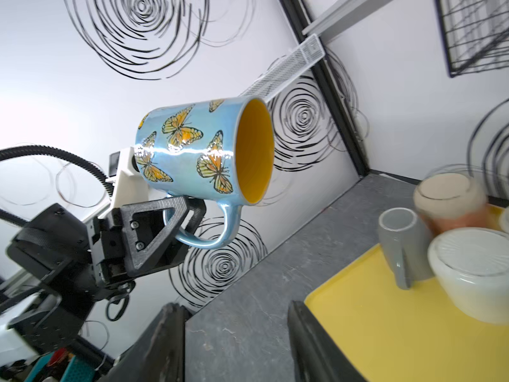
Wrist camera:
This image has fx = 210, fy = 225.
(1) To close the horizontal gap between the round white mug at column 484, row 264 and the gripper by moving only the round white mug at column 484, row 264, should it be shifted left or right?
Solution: Left.
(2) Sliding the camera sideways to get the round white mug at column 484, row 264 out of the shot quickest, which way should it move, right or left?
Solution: Left.
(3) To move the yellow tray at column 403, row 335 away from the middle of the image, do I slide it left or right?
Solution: Right.
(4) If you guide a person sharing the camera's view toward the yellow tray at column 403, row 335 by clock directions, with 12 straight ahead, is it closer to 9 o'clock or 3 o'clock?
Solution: 3 o'clock.
